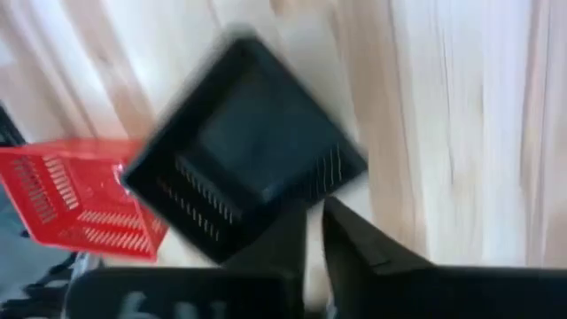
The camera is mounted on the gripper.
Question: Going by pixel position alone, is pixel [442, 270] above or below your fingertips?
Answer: Below

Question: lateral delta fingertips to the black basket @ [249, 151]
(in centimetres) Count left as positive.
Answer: +4.4

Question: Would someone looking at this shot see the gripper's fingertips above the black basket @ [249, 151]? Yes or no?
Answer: No

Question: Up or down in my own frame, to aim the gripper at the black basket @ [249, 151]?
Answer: down

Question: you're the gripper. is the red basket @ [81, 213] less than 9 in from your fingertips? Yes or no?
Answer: No

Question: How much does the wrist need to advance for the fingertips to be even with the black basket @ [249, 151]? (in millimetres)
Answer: 155

